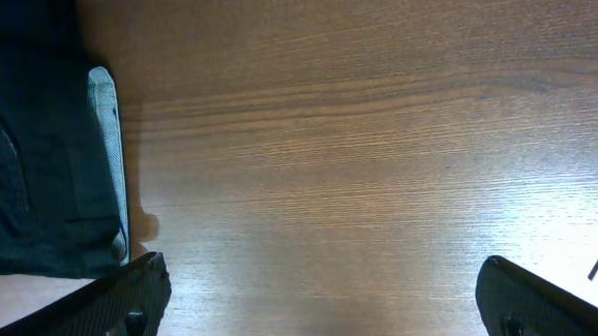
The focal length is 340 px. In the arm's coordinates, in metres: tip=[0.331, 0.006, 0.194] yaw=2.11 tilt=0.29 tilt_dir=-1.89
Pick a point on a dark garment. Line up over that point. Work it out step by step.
Dark garment: at (55, 200)
Spot straight below the gripper: (370, 141)
Offset right in the picture ~ -0.321 m
Offset up in the picture ~ -0.071 m
Picture right, in the arm's axes = (cos(yaw), sin(yaw)) = (cos(2.11), sin(2.11)) = (-0.513, 0.858)
Picture up, in the arm's axes = (-sin(yaw), cos(yaw)) = (-0.858, -0.513)
Move = offset right * picture right + offset up * picture up = -0.321 * (-0.513, 0.858) + (-0.071) * (-0.858, -0.513) = (0.226, -0.239) m
New position = tip + move = (0.331, 0.006) + (0.226, -0.239) = (0.557, -0.233) m
Length of the move = sqrt(0.226**2 + (-0.239)**2) = 0.329 m
Lined up already (within 0.02 m)? 0.329 >= 0.02, so no
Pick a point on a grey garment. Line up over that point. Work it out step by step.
Grey garment: at (101, 92)
Spot straight below the gripper: (370, 141)
Offset right in the picture ~ -0.260 m
Offset up in the picture ~ 0.039 m
Picture right, in the arm's axes = (cos(yaw), sin(yaw)) = (cos(2.11), sin(2.11)) = (-0.513, 0.858)
Picture up, in the arm's axes = (-sin(yaw), cos(yaw)) = (-0.858, -0.513)
Move = offset right * picture right + offset up * picture up = -0.260 * (-0.513, 0.858) + 0.039 * (-0.858, -0.513) = (0.100, -0.243) m
New position = tip + move = (0.331, 0.006) + (0.100, -0.243) = (0.431, -0.237) m
Length of the move = sqrt(0.100**2 + (-0.243)**2) = 0.263 m
Lined up already (within 0.02 m)? 0.263 >= 0.02, so no
